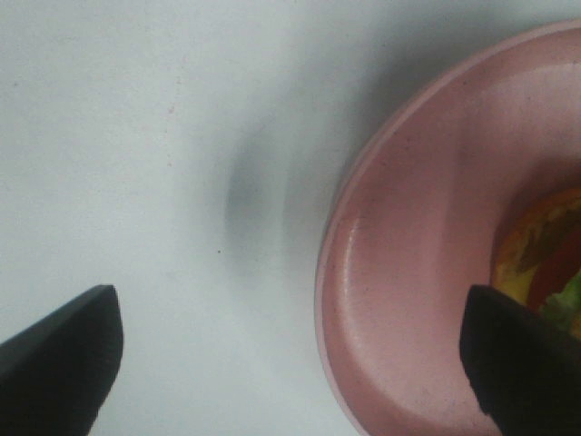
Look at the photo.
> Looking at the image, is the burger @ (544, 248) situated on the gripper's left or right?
right
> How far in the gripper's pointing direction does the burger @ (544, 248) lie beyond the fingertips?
2.0 inches
